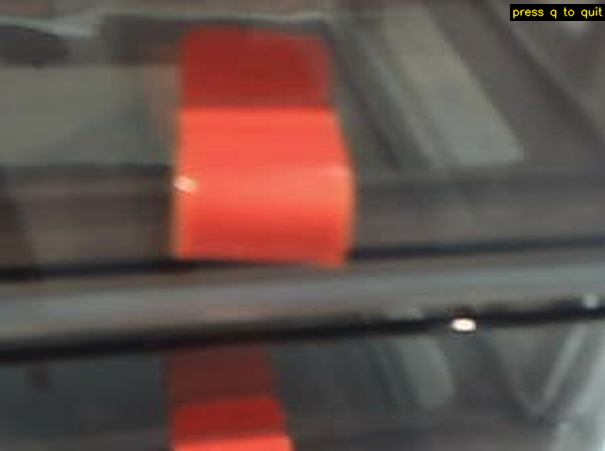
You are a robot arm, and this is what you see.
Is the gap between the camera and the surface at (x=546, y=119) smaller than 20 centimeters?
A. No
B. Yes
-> B. Yes
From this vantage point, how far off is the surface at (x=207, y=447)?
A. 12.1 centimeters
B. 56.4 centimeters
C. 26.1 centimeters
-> A. 12.1 centimeters
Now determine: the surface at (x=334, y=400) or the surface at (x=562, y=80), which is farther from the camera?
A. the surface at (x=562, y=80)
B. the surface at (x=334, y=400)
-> B. the surface at (x=334, y=400)
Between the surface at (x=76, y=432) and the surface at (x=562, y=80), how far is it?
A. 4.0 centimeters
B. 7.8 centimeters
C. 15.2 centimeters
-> B. 7.8 centimeters
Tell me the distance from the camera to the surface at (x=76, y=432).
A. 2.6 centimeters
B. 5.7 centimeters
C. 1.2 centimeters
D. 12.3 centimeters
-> D. 12.3 centimeters
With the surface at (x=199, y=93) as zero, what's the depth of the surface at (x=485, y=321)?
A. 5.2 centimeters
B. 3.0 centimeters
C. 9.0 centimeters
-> B. 3.0 centimeters
